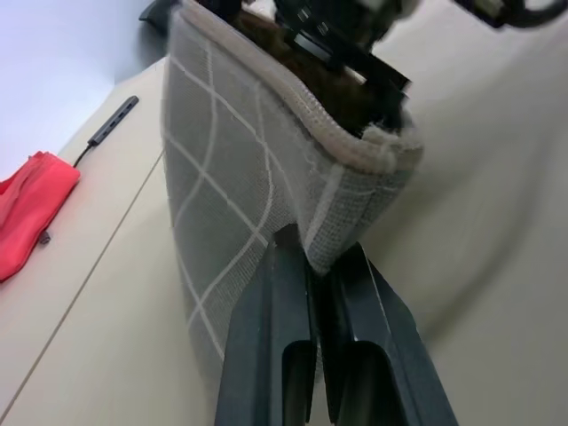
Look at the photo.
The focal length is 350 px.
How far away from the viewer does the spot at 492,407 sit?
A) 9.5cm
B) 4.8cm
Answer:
A)
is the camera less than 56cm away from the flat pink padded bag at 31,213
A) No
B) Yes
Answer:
B)
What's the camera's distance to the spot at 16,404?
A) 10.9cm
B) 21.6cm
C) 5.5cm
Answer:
B)
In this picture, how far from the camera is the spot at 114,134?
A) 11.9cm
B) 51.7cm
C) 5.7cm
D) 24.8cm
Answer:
B)
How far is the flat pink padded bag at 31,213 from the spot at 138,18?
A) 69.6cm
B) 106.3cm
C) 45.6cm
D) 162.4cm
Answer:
A)
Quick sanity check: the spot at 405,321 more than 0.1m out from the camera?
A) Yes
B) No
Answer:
B)
